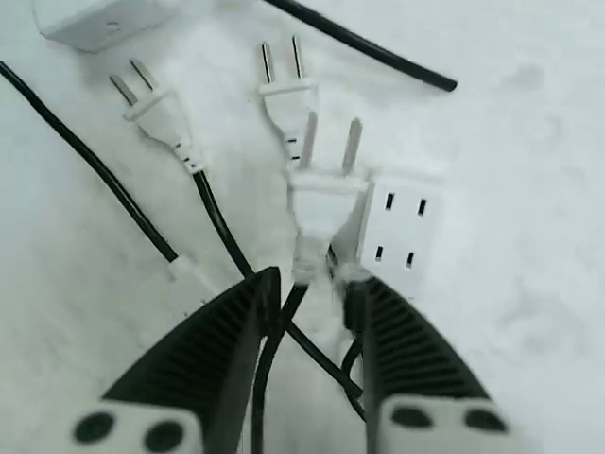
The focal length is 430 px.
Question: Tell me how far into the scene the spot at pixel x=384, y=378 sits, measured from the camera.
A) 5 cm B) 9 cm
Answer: B) 9 cm

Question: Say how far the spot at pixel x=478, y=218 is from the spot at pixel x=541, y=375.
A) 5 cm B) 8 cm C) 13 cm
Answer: B) 8 cm

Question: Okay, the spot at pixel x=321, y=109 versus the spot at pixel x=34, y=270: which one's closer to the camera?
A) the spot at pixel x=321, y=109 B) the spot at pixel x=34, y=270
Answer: A) the spot at pixel x=321, y=109

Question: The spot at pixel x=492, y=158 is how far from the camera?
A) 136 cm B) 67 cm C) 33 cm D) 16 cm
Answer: D) 16 cm

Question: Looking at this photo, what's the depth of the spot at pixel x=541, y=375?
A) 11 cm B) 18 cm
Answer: B) 18 cm

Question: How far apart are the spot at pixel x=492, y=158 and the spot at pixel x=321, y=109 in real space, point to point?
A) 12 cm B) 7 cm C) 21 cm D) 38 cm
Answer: B) 7 cm

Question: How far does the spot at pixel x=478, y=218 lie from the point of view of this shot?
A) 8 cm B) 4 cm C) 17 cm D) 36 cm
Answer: C) 17 cm

